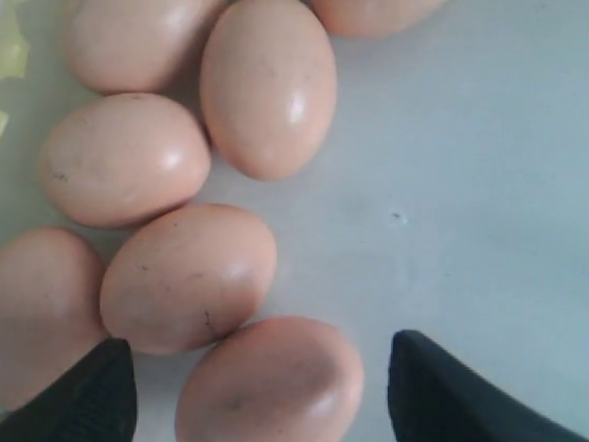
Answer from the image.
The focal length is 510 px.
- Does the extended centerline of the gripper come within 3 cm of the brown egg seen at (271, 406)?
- Yes.
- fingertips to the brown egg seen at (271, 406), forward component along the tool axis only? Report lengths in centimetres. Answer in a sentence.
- For the fingertips to be even with the brown egg seen at (271, 406), the arm must advance 1.2 cm.
